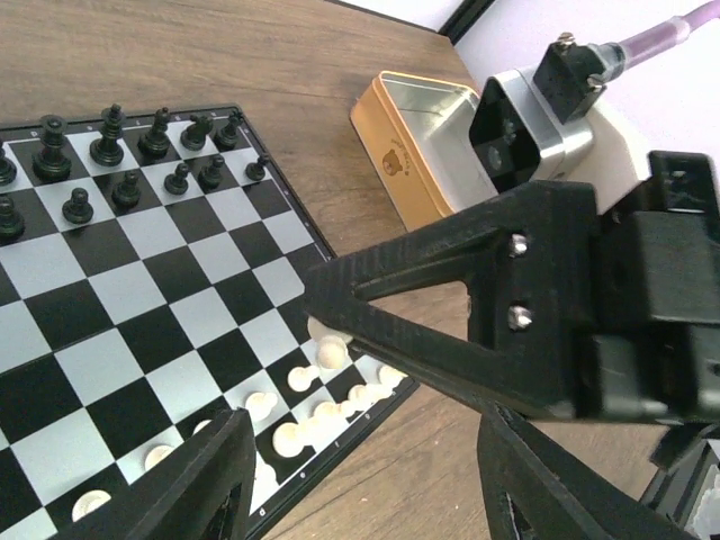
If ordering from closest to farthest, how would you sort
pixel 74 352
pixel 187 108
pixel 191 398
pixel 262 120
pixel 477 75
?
pixel 74 352 < pixel 191 398 < pixel 187 108 < pixel 262 120 < pixel 477 75

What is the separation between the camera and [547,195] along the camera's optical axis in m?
0.12

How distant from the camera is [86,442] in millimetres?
214

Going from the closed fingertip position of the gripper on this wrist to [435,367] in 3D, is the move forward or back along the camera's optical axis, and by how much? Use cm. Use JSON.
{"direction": "forward", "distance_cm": 2.5}

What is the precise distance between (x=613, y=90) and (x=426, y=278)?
0.65 m

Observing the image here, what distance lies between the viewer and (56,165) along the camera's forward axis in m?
0.26

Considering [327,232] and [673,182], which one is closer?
[673,182]

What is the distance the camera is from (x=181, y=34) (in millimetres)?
399

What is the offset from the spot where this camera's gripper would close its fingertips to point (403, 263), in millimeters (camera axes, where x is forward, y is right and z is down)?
(37, 11, -38)

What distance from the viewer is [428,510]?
1.066ft

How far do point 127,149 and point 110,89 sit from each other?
72 mm

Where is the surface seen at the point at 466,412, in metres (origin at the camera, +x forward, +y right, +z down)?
(0.390, 0.090, 0.123)

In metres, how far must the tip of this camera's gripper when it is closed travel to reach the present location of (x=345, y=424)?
0.21

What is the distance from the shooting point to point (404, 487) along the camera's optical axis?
32.2 cm

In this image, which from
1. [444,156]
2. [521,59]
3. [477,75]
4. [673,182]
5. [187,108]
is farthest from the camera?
[477,75]

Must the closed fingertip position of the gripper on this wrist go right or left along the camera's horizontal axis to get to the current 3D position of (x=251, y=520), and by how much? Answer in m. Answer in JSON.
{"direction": "left", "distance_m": 0.063}

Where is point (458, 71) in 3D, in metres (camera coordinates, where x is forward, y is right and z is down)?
(0.714, 0.153, -0.330)

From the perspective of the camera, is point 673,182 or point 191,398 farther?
point 191,398

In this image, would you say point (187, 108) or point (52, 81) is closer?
point (52, 81)

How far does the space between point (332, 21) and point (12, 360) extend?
20.51 inches

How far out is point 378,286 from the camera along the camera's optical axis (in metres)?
0.14

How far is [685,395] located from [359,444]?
0.837 ft

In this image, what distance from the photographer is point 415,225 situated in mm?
446

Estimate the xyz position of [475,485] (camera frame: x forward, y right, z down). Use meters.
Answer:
(0.360, 0.091, 0.174)

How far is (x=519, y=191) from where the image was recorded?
0.417ft

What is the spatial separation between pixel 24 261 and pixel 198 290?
3.61 inches

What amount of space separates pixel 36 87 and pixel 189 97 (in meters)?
0.11
